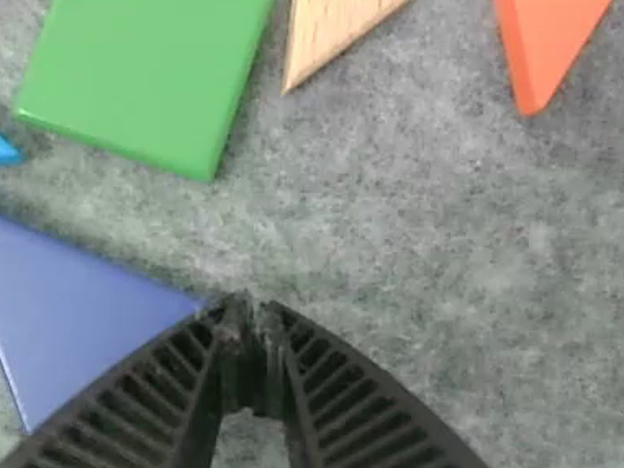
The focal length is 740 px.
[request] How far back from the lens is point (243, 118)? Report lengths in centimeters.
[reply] 13.9
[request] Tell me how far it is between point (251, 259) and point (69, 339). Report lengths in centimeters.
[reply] 3.5
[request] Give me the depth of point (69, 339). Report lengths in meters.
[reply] 0.122
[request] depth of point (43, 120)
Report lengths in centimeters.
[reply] 12.2
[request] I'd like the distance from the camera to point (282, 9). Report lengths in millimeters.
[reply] 140
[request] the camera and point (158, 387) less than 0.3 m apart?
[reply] Yes
